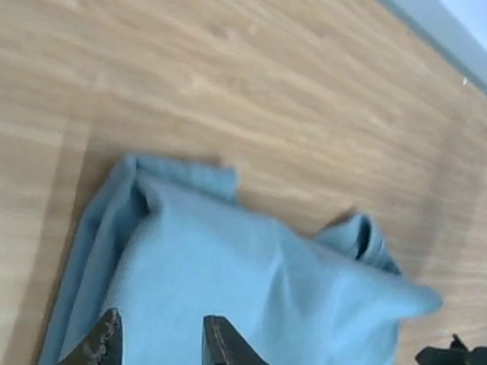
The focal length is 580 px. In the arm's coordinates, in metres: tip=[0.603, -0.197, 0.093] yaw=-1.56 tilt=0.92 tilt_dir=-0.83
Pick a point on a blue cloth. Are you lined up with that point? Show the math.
Blue cloth: pixel (168, 251)
Where the gripper would land, going straight down: (23, 261)
Offset right in the image: about 0.041 m
Offset up in the image: about 0.002 m
Image right, in the arm's axes = (cos(yaw), sin(yaw)) = (cos(-1.56), sin(-1.56)) = (0.011, -1.000)
Image up, in the arm's axes = (-sin(yaw), cos(yaw)) = (1.000, 0.011)
Move = offset right * image right + offset up * image up = 0.041 * (0.011, -1.000) + 0.002 * (1.000, 0.011) = (0.002, -0.041) m
Target = tip + move = (0.603, -0.197) + (0.002, -0.041) = (0.605, -0.238) m
Distance to move = sqrt(0.002^2 + (-0.041)^2) = 0.041 m
Lined up (within 0.02 m)? 0.041 >= 0.02, so no
